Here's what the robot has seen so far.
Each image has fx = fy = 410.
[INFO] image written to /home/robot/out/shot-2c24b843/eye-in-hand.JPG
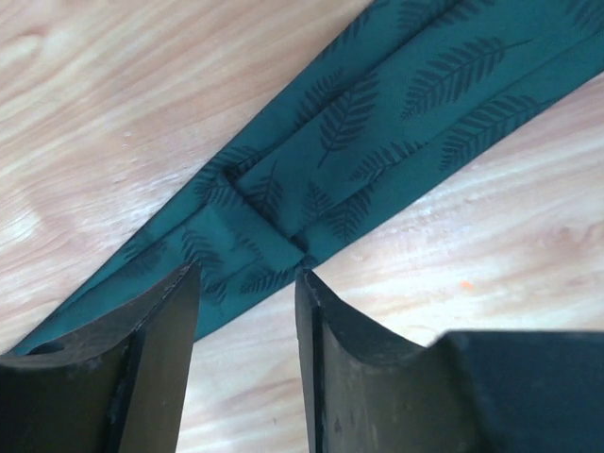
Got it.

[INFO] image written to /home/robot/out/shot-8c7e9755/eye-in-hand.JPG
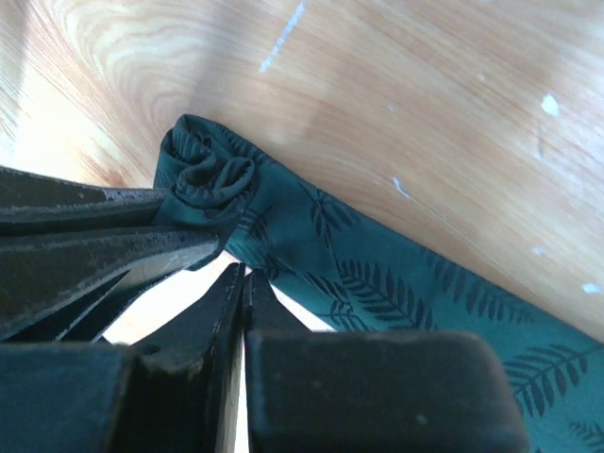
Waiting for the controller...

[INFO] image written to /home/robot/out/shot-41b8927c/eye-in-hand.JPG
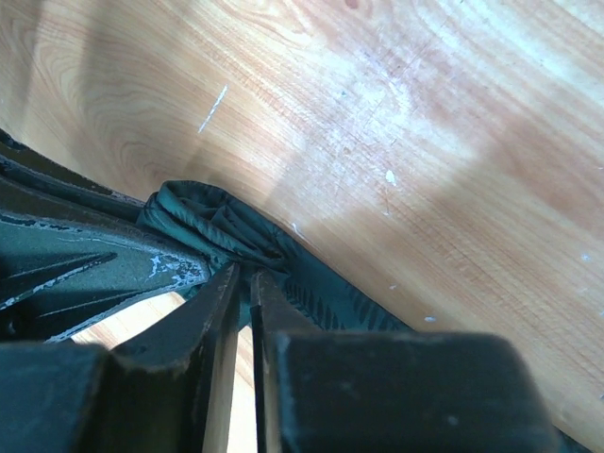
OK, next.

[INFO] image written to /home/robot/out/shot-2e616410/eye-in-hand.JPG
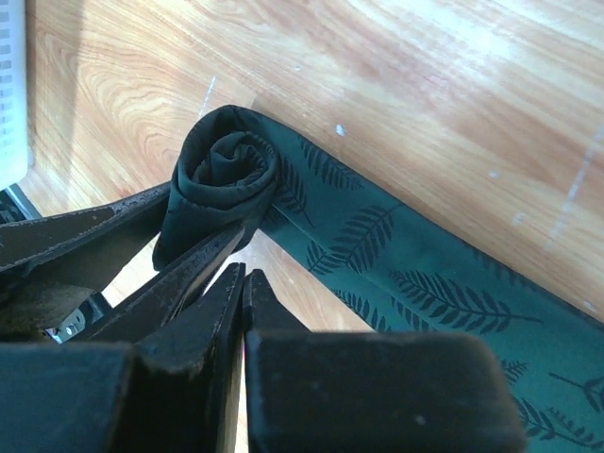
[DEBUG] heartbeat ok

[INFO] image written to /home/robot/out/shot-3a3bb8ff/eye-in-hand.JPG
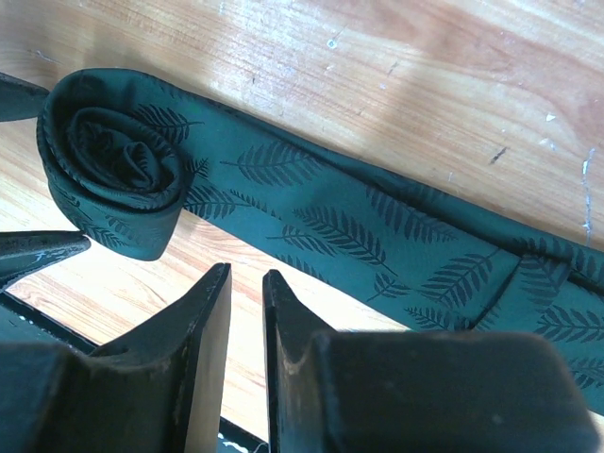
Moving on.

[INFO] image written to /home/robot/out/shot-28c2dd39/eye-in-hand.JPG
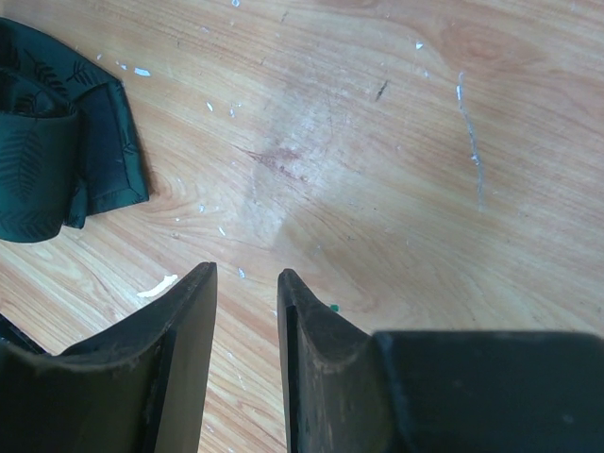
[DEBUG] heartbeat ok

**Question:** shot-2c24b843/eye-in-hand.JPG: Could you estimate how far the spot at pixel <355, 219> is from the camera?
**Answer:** 0.174 m

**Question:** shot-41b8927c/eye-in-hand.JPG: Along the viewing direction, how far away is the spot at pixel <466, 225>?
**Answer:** 0.120 m

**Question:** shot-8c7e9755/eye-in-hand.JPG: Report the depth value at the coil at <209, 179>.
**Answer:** 0.129 m

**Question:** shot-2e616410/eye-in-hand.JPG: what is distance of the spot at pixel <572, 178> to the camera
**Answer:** 0.115 m

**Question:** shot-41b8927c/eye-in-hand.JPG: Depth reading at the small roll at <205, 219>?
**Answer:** 0.148 m

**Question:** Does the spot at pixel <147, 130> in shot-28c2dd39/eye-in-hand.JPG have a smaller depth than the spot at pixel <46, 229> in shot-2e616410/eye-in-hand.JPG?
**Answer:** No

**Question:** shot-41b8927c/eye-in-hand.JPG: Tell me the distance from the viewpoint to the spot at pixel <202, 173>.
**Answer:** 0.163 m

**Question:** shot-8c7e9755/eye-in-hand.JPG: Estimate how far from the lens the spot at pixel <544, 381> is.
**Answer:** 0.118 m

